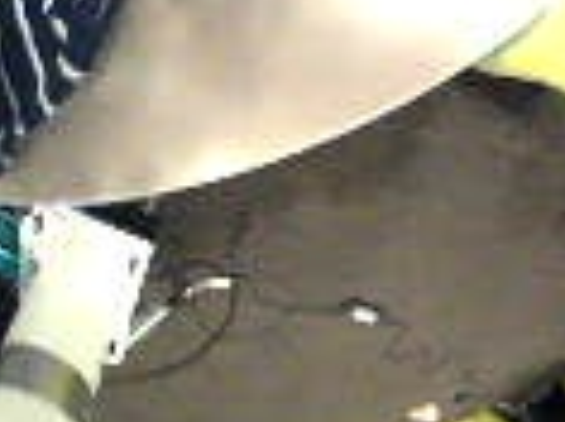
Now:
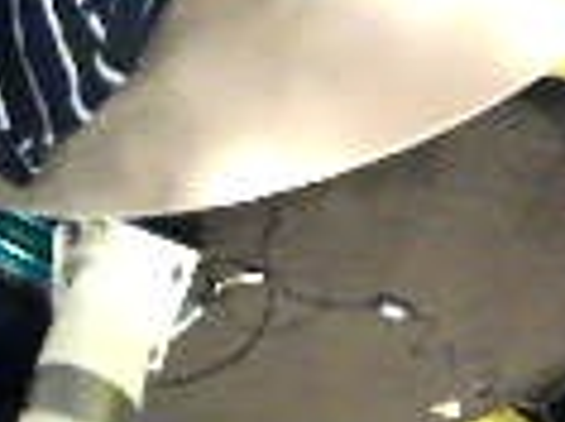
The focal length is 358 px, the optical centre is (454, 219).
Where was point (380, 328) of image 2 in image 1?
[352, 332]
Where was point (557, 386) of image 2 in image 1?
[535, 388]
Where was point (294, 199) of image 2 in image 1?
[256, 202]
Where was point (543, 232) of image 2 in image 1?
[512, 233]
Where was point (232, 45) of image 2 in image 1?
[179, 44]
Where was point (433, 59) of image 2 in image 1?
[363, 53]
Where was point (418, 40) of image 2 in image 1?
[349, 36]
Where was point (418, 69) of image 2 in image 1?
[350, 62]
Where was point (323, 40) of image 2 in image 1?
[260, 38]
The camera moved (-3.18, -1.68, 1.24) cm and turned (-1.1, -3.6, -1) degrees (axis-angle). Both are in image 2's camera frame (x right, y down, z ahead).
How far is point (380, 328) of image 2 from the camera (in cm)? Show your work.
In image 1: (352, 332)
Lens distortion: too large to triangulate
Depth by eye ≈ 145.5 cm
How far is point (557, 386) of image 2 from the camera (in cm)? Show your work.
In image 1: (535, 388)
Lens distortion: too large to triangulate
Depth by eye ≈ 246.2 cm
